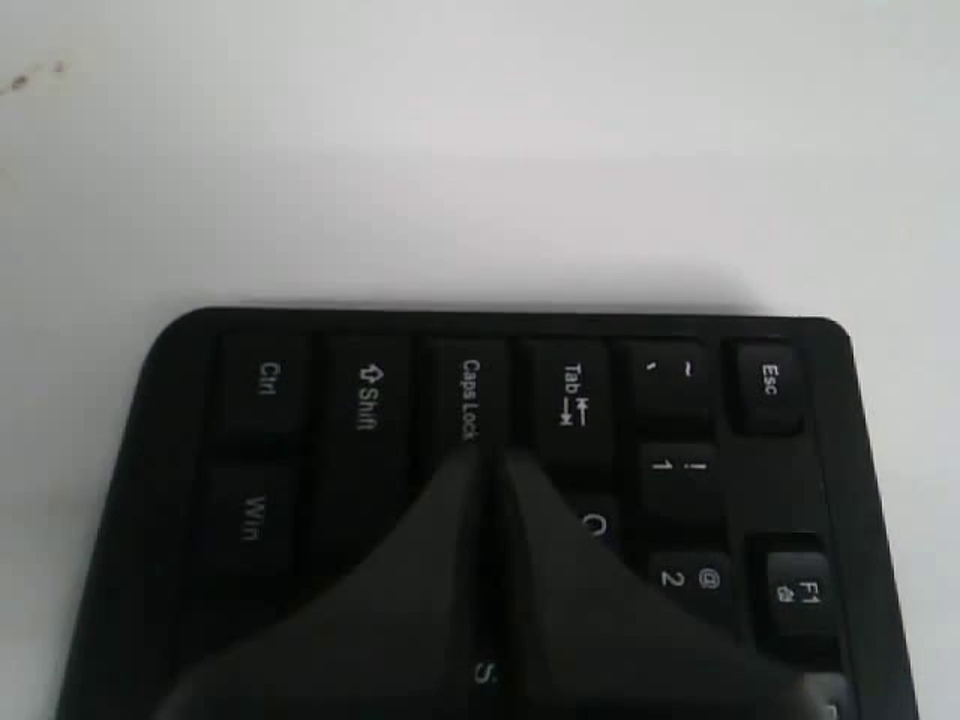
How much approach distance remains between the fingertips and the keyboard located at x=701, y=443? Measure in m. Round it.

Still 0.02 m.

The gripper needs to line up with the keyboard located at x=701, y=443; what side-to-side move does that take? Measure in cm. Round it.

Close to 4 cm right.

